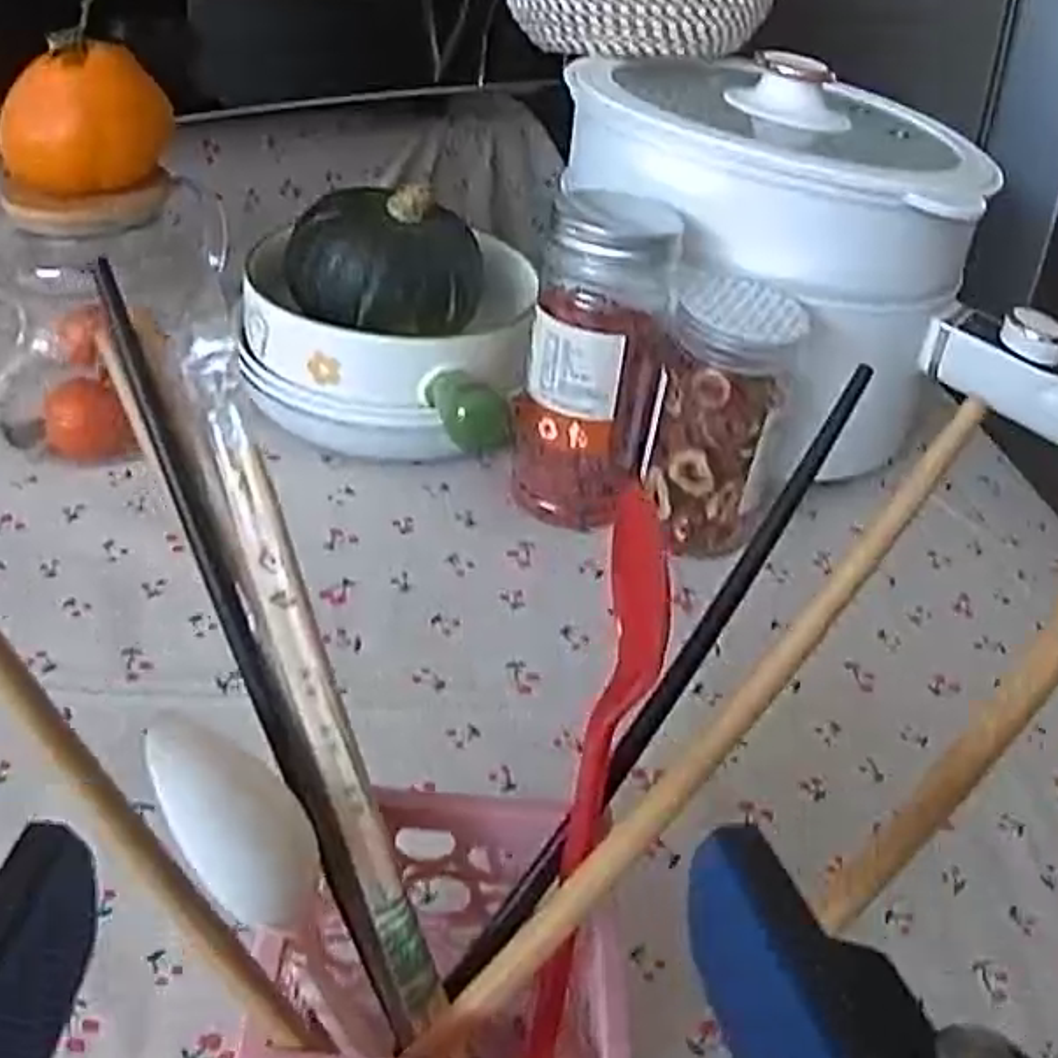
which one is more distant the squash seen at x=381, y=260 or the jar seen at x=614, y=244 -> The squash.
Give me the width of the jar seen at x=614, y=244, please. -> Approximately 2.2 inches.
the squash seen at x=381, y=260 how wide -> Approximately 3.8 inches.
